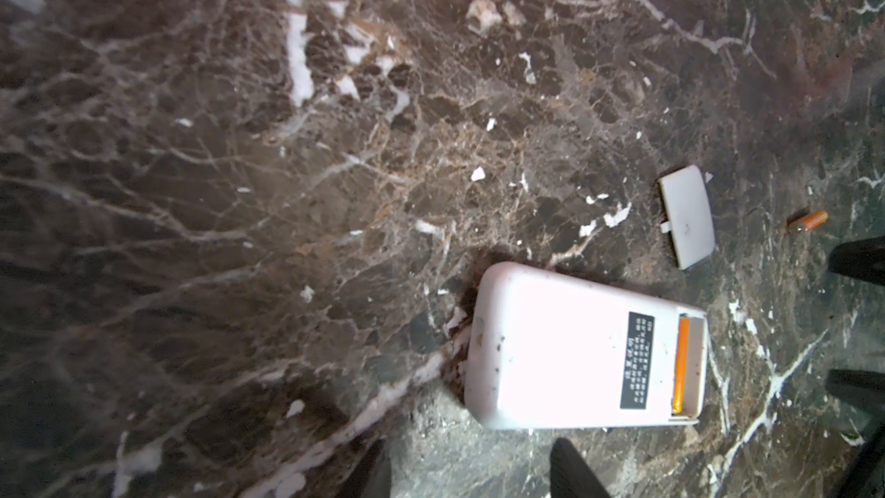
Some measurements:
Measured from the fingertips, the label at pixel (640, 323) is 3.8 inches away.
